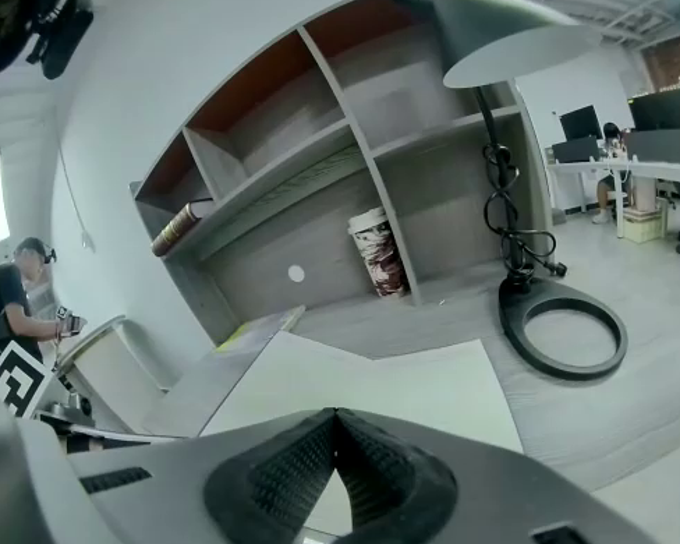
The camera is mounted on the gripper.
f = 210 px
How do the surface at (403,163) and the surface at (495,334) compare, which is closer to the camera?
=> the surface at (495,334)
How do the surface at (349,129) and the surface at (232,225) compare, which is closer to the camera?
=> the surface at (349,129)
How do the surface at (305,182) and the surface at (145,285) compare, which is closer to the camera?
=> the surface at (305,182)
